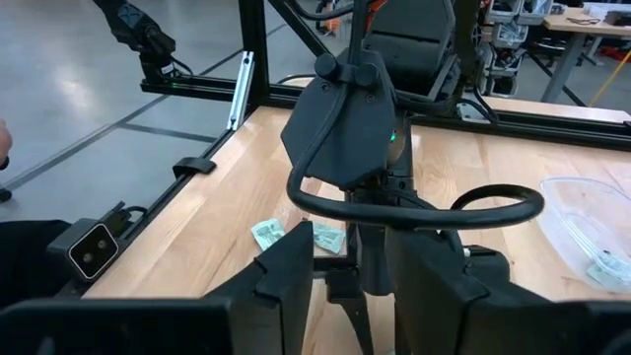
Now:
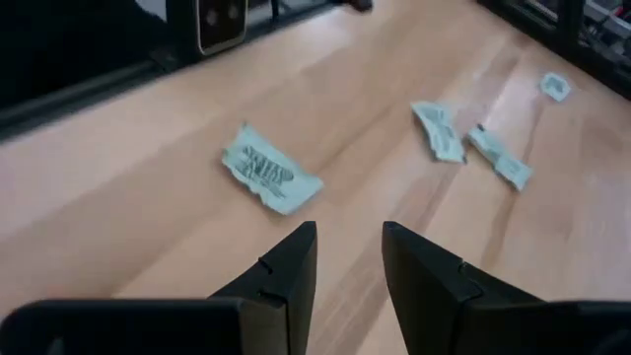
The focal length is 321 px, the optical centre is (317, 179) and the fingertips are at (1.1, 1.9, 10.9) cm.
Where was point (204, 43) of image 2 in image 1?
[87, 274]
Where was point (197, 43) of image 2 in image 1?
[82, 274]
